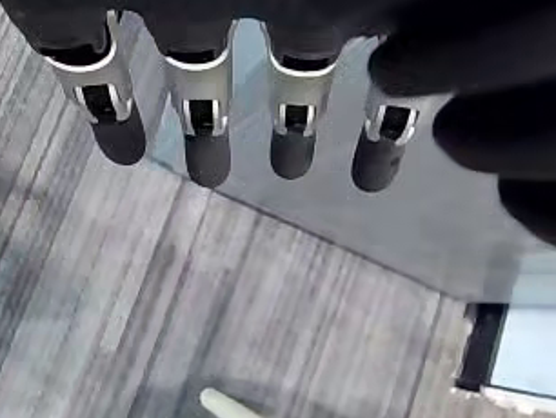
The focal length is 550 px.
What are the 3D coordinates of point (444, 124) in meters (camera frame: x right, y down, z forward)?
(0.025, -0.013, 0.084)

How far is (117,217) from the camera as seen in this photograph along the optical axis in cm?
60.4

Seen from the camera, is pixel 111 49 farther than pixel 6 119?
No

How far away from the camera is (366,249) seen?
703mm

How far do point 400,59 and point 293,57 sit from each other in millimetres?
52

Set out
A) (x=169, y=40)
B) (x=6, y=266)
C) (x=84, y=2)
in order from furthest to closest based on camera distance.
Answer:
1. (x=6, y=266)
2. (x=169, y=40)
3. (x=84, y=2)

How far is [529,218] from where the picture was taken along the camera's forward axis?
8.8 cm

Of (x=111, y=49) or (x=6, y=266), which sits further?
(x=6, y=266)

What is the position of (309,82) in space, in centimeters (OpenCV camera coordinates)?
(0.8, -3.0, 13.5)

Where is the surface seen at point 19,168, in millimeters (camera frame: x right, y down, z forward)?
(-259, -39, 574)

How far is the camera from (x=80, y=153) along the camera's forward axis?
59.7cm

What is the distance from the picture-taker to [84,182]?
595 mm

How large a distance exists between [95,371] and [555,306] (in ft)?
1.919

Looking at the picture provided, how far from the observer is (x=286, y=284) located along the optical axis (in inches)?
26.44

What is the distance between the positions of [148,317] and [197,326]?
5.5 cm

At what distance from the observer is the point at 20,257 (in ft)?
1.853

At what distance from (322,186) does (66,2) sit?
49.3cm

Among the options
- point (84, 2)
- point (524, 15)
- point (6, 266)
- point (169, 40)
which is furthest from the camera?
point (6, 266)

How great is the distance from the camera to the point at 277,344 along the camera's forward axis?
65.8cm

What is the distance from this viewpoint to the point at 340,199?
59.7 centimetres

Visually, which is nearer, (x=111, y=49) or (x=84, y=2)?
(x=84, y=2)

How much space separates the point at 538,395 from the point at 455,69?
73.7cm

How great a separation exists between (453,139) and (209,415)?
597 mm
